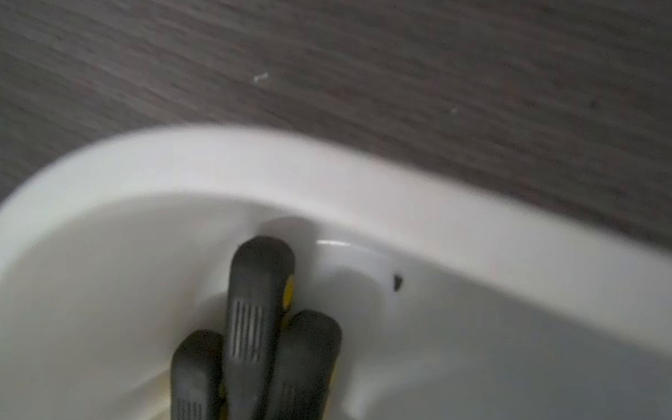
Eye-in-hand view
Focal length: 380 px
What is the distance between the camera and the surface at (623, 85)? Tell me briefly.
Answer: Its depth is about 8.2 cm.
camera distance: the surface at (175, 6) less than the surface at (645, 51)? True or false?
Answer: False.
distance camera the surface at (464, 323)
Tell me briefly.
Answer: It's about 9.0 cm away.
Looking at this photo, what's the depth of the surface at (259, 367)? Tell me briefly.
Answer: Looks like 8.7 cm.
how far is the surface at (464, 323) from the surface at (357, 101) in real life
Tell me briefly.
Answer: I'd say 5.6 cm.
